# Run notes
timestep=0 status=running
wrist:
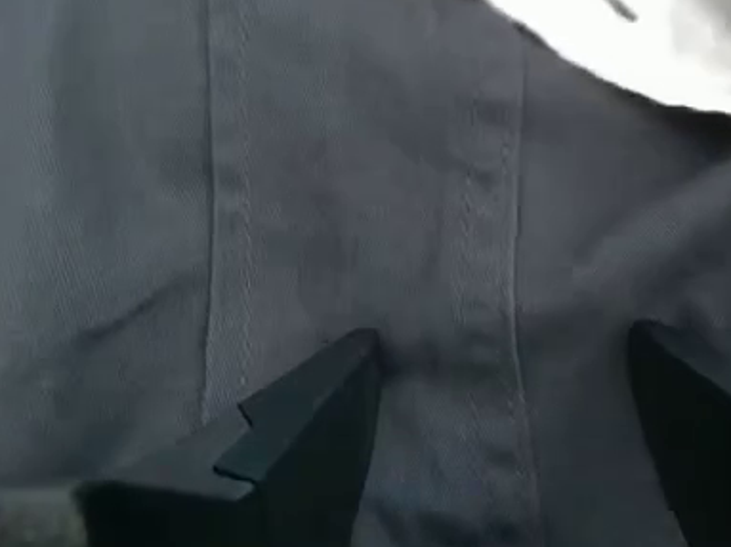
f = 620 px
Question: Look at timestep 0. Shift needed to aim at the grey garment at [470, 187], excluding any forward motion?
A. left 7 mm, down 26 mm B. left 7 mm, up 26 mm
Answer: B.

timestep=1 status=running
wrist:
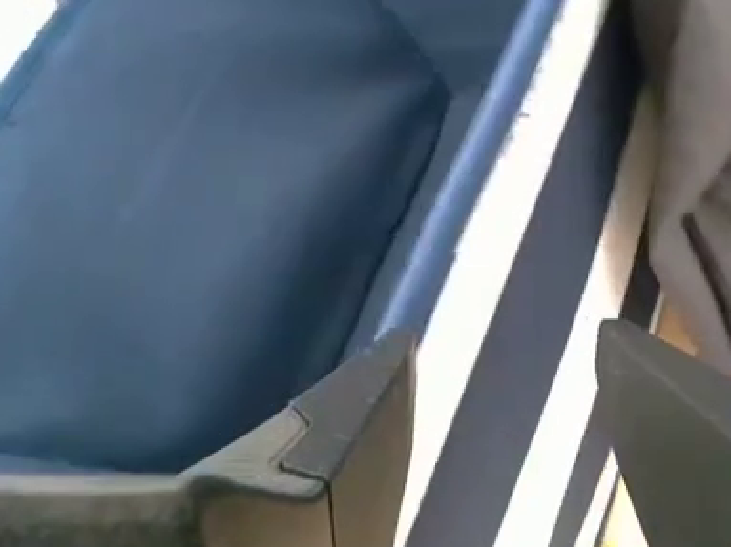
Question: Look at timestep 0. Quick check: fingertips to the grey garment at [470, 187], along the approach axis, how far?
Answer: 18 mm

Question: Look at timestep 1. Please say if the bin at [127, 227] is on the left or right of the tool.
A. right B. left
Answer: B.

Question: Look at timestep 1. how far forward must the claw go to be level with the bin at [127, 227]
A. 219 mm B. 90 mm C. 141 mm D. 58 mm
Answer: A.

